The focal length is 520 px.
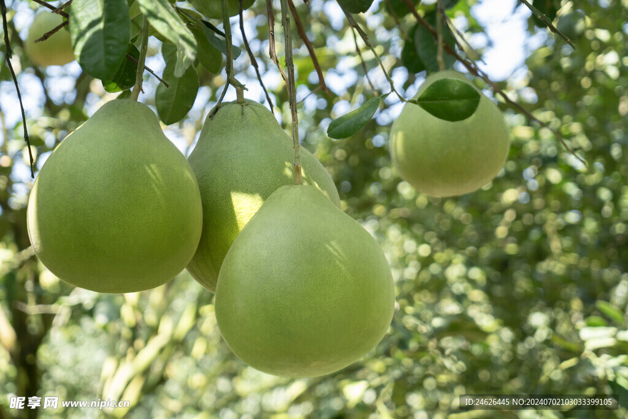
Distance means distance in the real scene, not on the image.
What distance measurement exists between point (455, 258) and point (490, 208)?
507 mm

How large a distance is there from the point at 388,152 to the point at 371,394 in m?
1.34

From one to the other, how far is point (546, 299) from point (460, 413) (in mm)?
1322

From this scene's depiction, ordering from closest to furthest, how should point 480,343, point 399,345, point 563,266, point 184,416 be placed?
point 399,345 → point 480,343 → point 563,266 → point 184,416

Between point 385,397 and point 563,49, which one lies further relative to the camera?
point 563,49

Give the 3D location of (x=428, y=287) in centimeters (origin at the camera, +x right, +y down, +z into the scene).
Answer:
(71, 48, 317)

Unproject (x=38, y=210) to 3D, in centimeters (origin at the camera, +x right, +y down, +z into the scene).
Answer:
(-34, 0, 64)

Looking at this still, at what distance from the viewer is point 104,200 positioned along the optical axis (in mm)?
615

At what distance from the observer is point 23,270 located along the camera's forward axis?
9.78 feet

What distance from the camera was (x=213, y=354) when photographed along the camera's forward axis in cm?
659

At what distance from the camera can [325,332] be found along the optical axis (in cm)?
58

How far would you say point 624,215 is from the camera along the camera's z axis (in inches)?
122

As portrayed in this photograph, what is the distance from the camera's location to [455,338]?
2.89m

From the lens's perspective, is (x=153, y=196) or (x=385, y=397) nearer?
(x=153, y=196)

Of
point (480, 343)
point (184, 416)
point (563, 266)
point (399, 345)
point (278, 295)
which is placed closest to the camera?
point (278, 295)

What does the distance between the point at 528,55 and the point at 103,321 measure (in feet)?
8.46

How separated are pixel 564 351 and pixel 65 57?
2.49m

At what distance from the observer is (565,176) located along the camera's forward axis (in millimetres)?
2889

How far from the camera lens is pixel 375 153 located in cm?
298

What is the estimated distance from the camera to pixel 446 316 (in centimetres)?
220

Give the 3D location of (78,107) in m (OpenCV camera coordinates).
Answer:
(-1.07, -0.47, 2.35)

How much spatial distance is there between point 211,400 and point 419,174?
492 cm

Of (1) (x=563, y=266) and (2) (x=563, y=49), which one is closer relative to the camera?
(2) (x=563, y=49)
